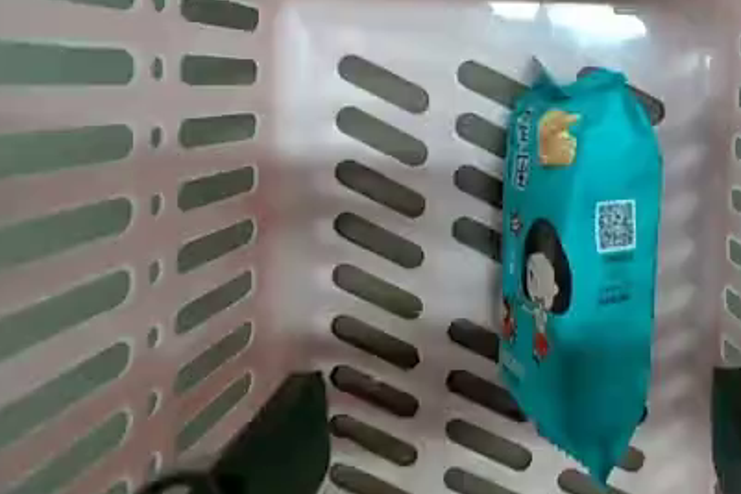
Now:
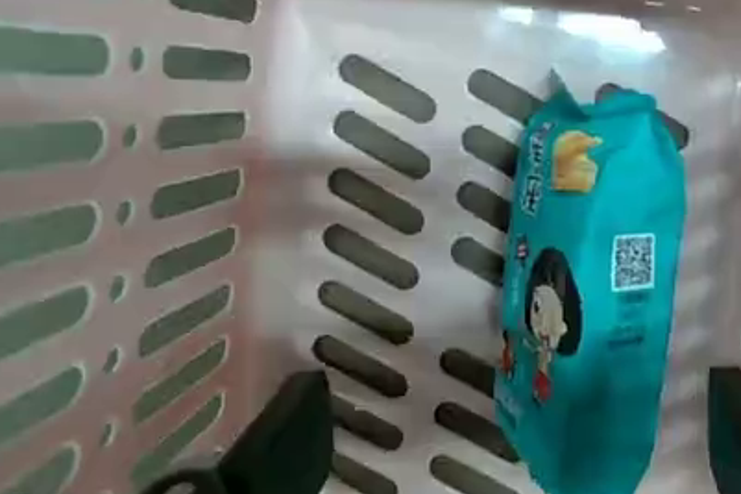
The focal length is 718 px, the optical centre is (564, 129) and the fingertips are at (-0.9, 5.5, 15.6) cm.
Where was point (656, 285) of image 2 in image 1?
[638, 246]
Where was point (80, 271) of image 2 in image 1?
[121, 256]
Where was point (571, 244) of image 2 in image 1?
[558, 214]
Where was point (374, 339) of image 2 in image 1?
[386, 315]
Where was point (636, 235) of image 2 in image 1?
[617, 202]
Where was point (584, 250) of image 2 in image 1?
[570, 218]
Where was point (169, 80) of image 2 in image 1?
[186, 86]
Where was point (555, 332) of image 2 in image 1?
[548, 294]
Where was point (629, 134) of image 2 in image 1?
[603, 108]
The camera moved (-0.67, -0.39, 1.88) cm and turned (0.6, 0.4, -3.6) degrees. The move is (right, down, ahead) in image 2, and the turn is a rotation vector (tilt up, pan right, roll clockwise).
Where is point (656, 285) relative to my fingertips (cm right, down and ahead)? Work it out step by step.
Match in image 1: (638, 246)
Lens distortion: small
Without the rotation = (638, 246) rotated by (-0.6, -0.4, 3.6) degrees = (625, 258)
Parallax in x = 625 − 656 = -31 px
Pixels from centre = 625 − 564 = 61 px
Depth = (focal length × move right − pixels from centre × move ahead) ÷ parallax = (718 × (-0.67) − 61 × 1.88) ÷ (-31) = (-481.06 − 114.68) ÷ (-31) = -595.74 ÷ (-31) = 19.2 cm
Right of the camera = (x − centre x) × depth ÷ focal length = (656 − 564) × 19.2 ÷ 718 = 2.5 cm
Down from the camera = (y − centre y) × depth ÷ focal length = (285 − 129) × 19.2 ÷ 718 = 4.2 cm
From the fingertips = (right, down, depth) − fingertips = (2.5, 4.2, 19.2) − (-0.9, 5.5, 15.6) = (3.4, -1.3, 3.6) cm
Between the fingers? no
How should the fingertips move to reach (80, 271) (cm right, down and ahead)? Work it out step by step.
Match in image 1: (121, 256)
Lens distortion: small
Without the rotation = (121, 256) rotated by (-0.6, -0.4, 3.6) degrees = (106, 236)
Parallax in y = 236 − 271 = -35 px
Pixels from centre = 236 − 129 = 107 px
Depth = (focal length × move down − pixels from centre × move ahead) ÷ parallax = (718 × (-0.39) − 107 × 1.88) ÷ (-35) = (-280.02 − 201.16) ÷ (-35) = -481.18 ÷ (-35) = 13.7 cm
Right of the camera ≈ -9.4 cm
Down from the camera ≈ 2.7 cm
From the fingertips = (right, down, depth) − fingertips = (-9.4, 2.7, 13.7) − (-0.9, 5.5, 15.6) = (-8.5, -2.8, -1.9) cm
Between the fingers? no
